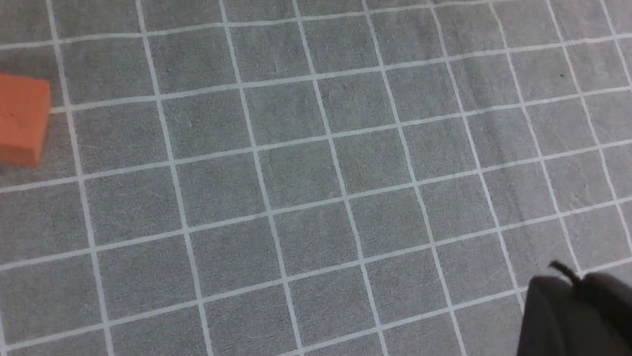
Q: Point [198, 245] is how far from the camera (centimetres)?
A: Around 37.3 centimetres
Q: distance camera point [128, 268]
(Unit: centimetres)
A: Around 35.7 centimetres
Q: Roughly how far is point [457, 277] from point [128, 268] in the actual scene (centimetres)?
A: Around 19.8 centimetres
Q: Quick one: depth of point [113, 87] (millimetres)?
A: Around 380 millimetres
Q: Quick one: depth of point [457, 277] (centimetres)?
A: Around 42.5 centimetres
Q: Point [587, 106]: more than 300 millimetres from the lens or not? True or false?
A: True
